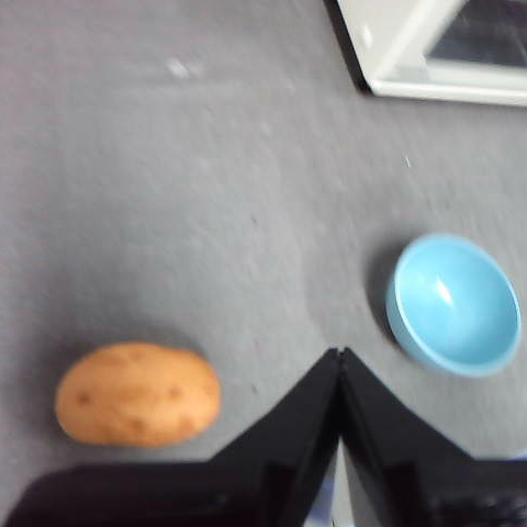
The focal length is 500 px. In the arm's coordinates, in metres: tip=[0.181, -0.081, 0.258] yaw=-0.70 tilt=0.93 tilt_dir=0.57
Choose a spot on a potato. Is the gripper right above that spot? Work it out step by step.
Potato: at (136, 393)
Spot straight below the gripper: (201, 486)
Gap right in the picture ~ -0.050 m
Gap up in the picture ~ 0.042 m
Picture right, in the arm's axes = (cos(yaw), sin(yaw)) = (cos(-0.70), sin(-0.70)) = (0.765, -0.644)
Picture up, in the arm's axes = (-sin(yaw), cos(yaw)) = (0.644, 0.765)
Move = gap right * picture right + gap up * picture up = -0.050 * (0.765, -0.644) + 0.042 * (0.644, 0.765) = (-0.011, 0.064) m
Target = tip + move = (0.181, -0.081) + (-0.011, 0.064) = (0.170, -0.017) m
Distance to move = sqrt((-0.011)**2 + 0.064**2) = 0.065 m
Lined up (within 0.02 m)? 0.065 >= 0.02, so no
